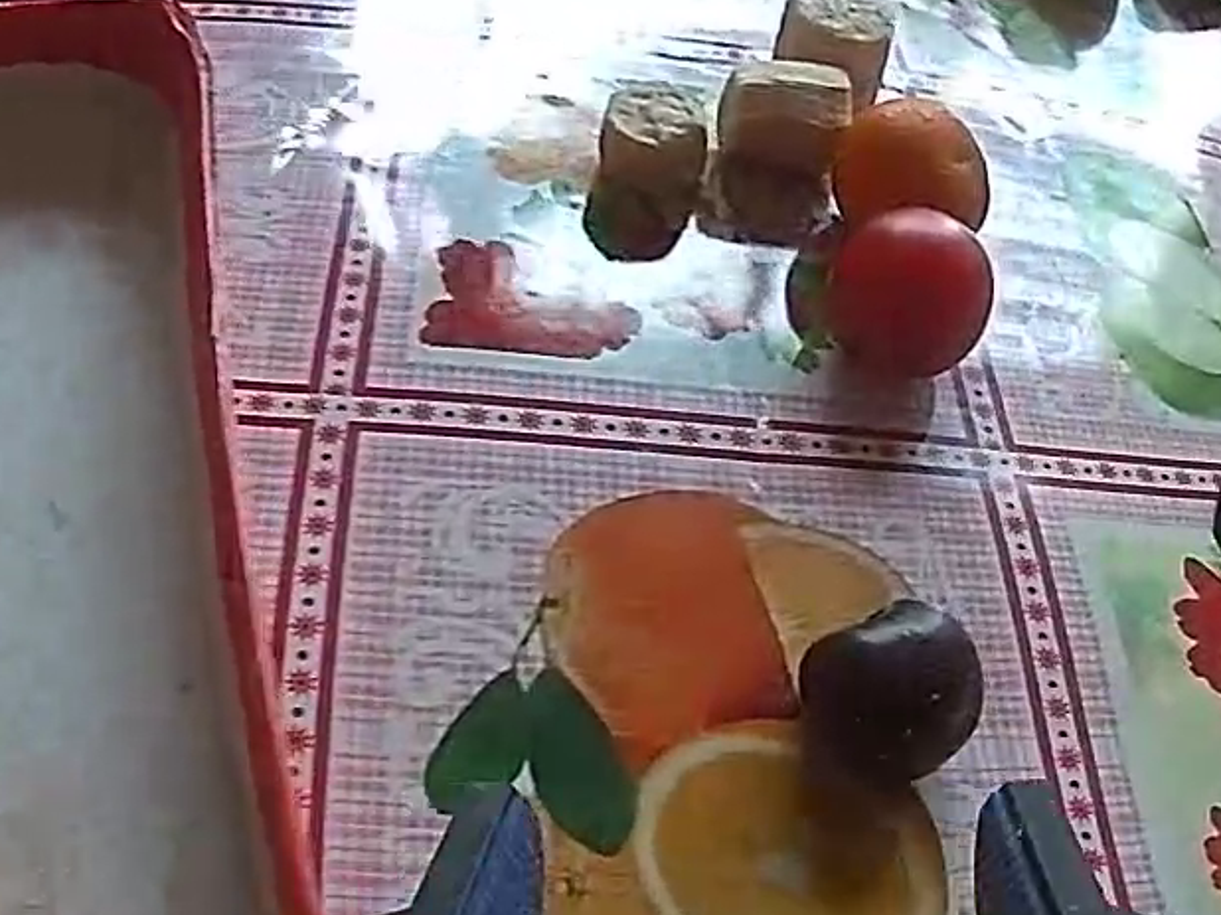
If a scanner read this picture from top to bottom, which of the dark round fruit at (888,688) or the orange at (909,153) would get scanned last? the dark round fruit
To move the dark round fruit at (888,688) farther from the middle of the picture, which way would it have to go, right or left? right
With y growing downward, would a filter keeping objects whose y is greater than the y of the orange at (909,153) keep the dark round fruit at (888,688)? yes
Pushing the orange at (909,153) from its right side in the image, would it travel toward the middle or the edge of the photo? the middle
